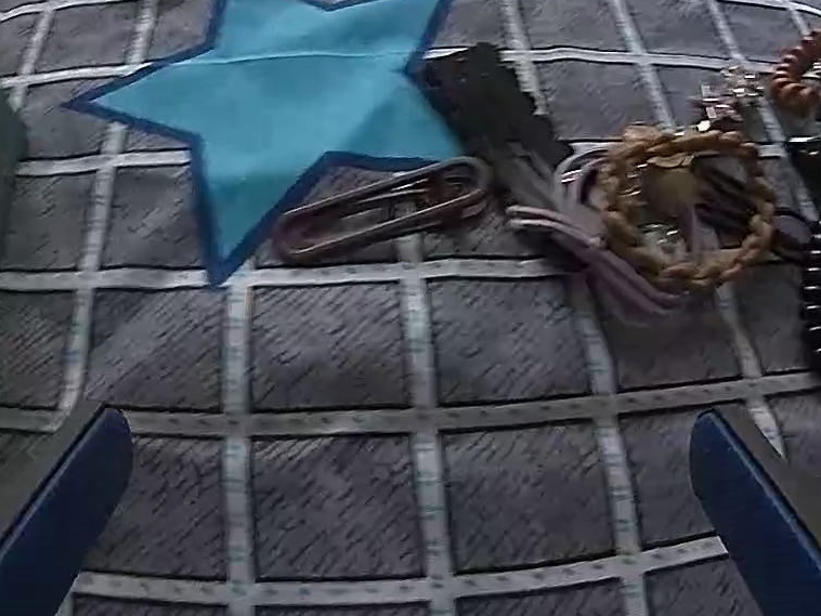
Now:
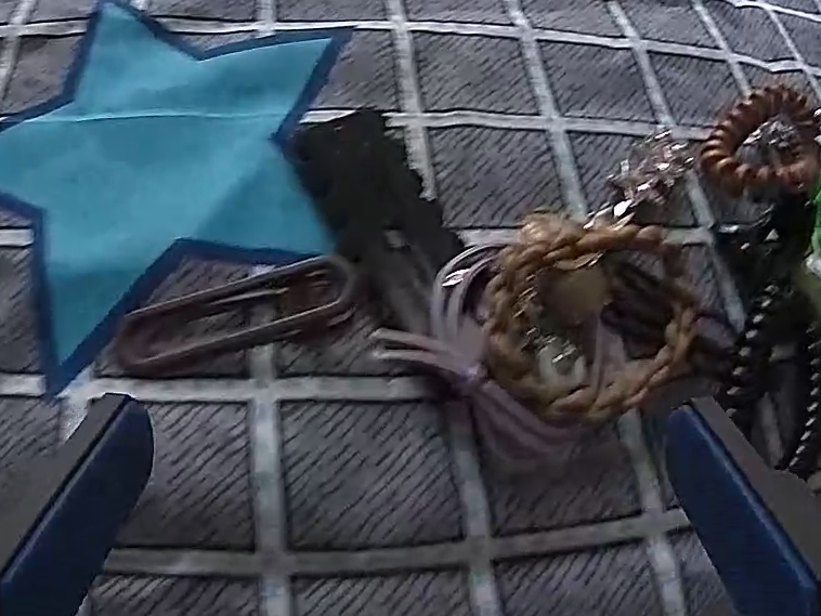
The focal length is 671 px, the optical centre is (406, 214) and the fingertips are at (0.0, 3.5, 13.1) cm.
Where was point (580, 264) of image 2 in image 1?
[675, 162]
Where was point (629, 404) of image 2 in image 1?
[726, 276]
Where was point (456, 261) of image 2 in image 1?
[569, 162]
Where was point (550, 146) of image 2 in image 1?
[640, 76]
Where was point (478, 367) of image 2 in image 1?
[598, 239]
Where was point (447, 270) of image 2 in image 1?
[562, 170]
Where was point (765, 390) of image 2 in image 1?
out of view
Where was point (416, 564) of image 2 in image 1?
[550, 417]
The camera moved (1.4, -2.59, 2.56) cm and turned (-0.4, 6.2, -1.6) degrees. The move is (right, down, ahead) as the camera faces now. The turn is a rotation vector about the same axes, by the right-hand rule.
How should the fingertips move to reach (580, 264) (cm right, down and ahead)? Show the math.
Same point in image 1: (675, 162)
Lens distortion: small
Corrected for the turn = (675, 162) rotated by (0.4, -6.2, 1.6) degrees = (595, 166)
Shift in y = 166 − 264 = -98 px
Pixels from centre = 166 − 214 = -48 px
Depth = (focal length × move down − pixels from centre × move ahead) / shift = (671 × (-2.59) − (-48) × 2.56) / (-98) = (-1737.89 − (-122.88)) / (-98) = -1615.01 / (-98) = 16.5 cm
Right of the camera = (x − centre x) × depth / focal length = (580 − 406) × 16.5 / 671 = 4.3 cm
Down from the camera = (y − centre y) × depth / focal length = (264 − 214) × 16.5 / 671 = 1.2 cm
From the fingertips = (right, down, depth) − fingertips = (4.3, 1.2, 16.5) − (0.0, 3.5, 13.1) = (4.3, -2.3, 3.4) cm
If I closed now, would that point be between the fingertips? no
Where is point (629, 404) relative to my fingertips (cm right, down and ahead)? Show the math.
Same point in image 1: (726, 276)
Lens distortion: large, but it mostly cancels out here
Corrected for the turn = (726, 276) rotated by (0.4, -6.2, 1.6) degrees = (639, 276)
Shift in y = 276 − 404 = -128 px
Pixels from centre = 276 − 214 = 62 px
Depth = (focal length × move down − pixels from centre × move ahead) / shift = (671 × (-2.59) − 62 × 2.56) / (-128) = (-1737.89 − 158.72) / (-128) = -1896.61 / (-128) = 14.8 cm
Right of the camera ≈ 5.3 cm
Down from the camera ≈ 4.5 cm
From the fingertips = (right, down, depth) − fingertips = (5.3, 4.5, 14.8) − (0.0, 3.5, 13.1) = (5.3, 1.0, 1.7) cm
If I closed now, would that point be between the fingertips? no
